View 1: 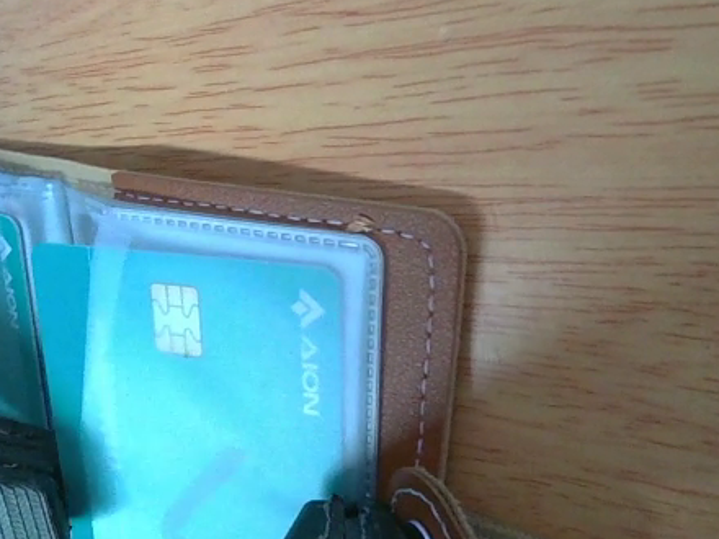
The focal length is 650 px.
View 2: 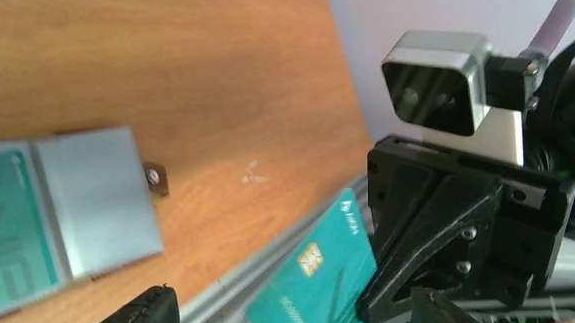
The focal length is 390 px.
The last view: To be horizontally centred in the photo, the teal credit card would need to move right.
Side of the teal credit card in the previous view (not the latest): left.
